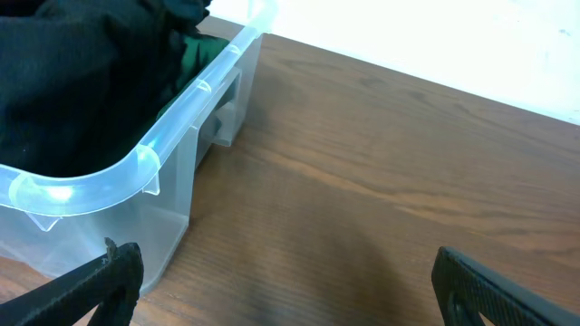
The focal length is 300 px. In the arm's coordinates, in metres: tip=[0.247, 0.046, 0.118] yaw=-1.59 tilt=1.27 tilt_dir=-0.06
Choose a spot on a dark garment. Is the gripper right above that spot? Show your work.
Dark garment: pixel (91, 53)
Spot straight below the gripper: below the picture
Error right in the picture ≈ -0.100 m
Error up in the picture ≈ 0.092 m
Picture right, in the arm's axes = (cos(yaw), sin(yaw)) = (cos(-1.59), sin(-1.59)) = (-0.019, -1.000)
Picture up, in the arm's axes = (-sin(yaw), cos(yaw)) = (1.000, -0.019)
Move = error right × picture right + error up × picture up = -0.100 × (-0.019, -1.000) + 0.092 × (1.000, -0.019) = (0.094, 0.098) m
Target = tip + move = (0.247, 0.046) + (0.094, 0.098) = (0.341, 0.144) m
Distance to move = √(0.094² + 0.098²) = 0.136 m
Lined up (within 0.02 m)? 0.136 ≥ 0.02, so no
